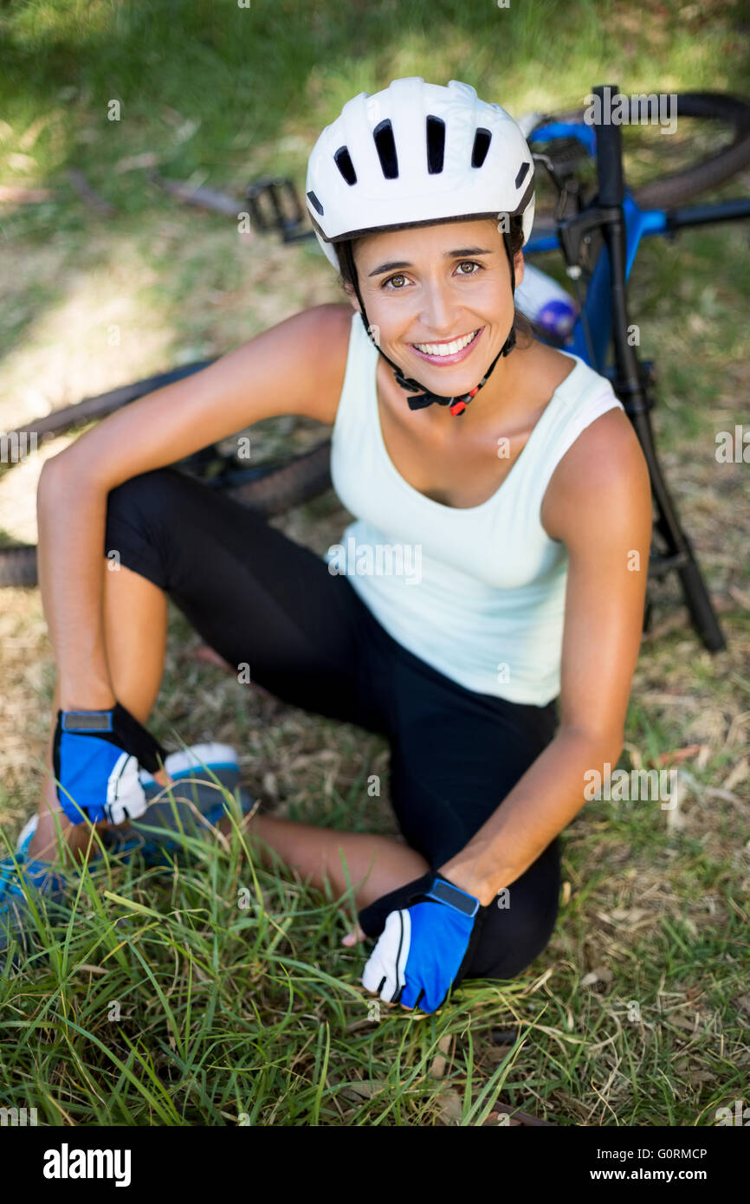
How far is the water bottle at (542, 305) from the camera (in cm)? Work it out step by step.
Edge pixels: (520, 283), (571, 334)
True size ≈ 23.0 cm
Apparent size = √((571 − 520)² + (334 − 283)²) = 72 px
Focal length ≈ 980 px
Depth = focal length × true size / apparent size = 980 × 23.0 / 72 = 313.1 cm
